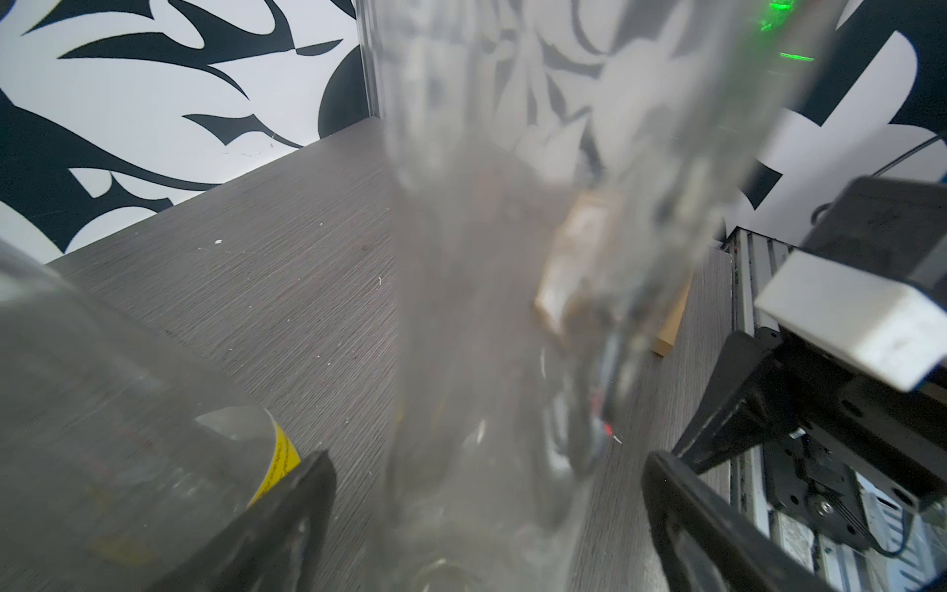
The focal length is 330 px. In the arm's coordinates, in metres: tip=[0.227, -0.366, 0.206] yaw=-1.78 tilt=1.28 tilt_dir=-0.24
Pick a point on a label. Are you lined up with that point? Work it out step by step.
Label: pixel (277, 463)
Spot straight below the gripper: (457, 577)
Error right in the picture: about -0.091 m
Error up in the picture: about 0.025 m
Picture right, in the arm's axes = (cos(yaw), sin(yaw)) = (cos(-1.78), sin(-1.78)) = (-0.208, -0.978)
Picture up, in the arm's axes = (-sin(yaw), cos(yaw)) = (0.978, -0.208)
Move = error right * picture right + error up * picture up = -0.091 * (-0.208, -0.978) + 0.025 * (0.978, -0.208) = (0.043, 0.084) m
Goal = tip + move = (0.227, -0.366) + (0.043, 0.084) = (0.270, -0.282) m
Length of the move = sqrt(0.043^2 + 0.084^2) = 0.094 m
Lined up (within 0.02 m)? 0.094 >= 0.02, so no
